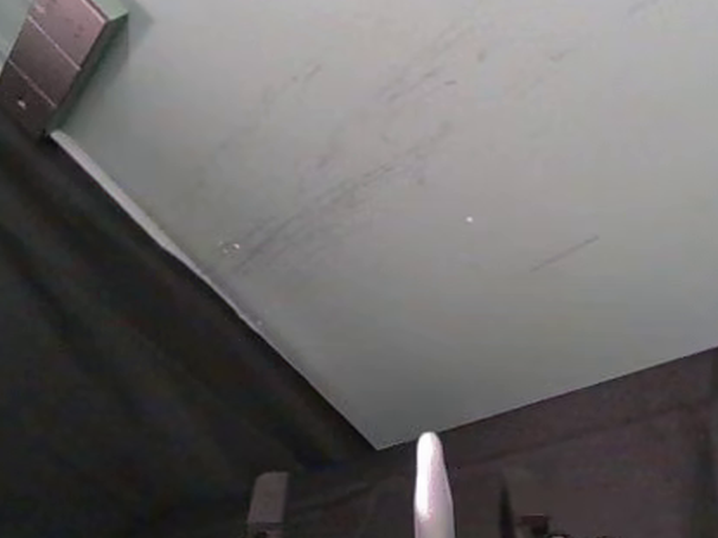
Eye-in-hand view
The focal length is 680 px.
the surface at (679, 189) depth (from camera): 65.6 cm
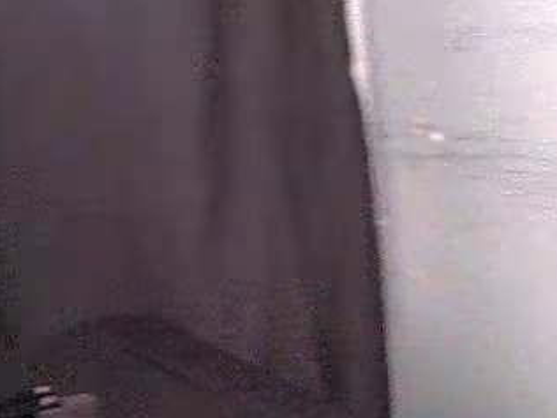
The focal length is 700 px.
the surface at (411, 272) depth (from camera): 90.5 cm
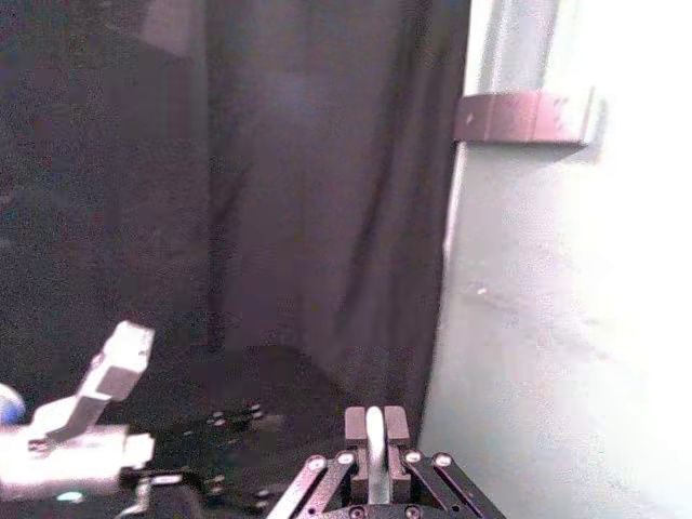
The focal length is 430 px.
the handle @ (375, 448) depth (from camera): 14.1 cm
